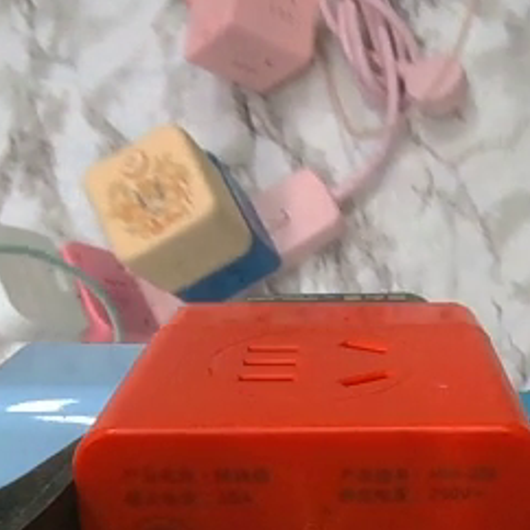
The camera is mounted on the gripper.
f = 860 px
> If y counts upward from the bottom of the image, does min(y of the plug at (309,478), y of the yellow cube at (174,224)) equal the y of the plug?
yes
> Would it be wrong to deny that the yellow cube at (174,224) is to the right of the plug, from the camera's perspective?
no
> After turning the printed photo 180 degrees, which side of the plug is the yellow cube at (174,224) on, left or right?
right
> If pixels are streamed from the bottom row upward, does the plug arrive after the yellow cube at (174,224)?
no
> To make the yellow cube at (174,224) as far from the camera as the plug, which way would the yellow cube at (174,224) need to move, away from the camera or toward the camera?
toward the camera
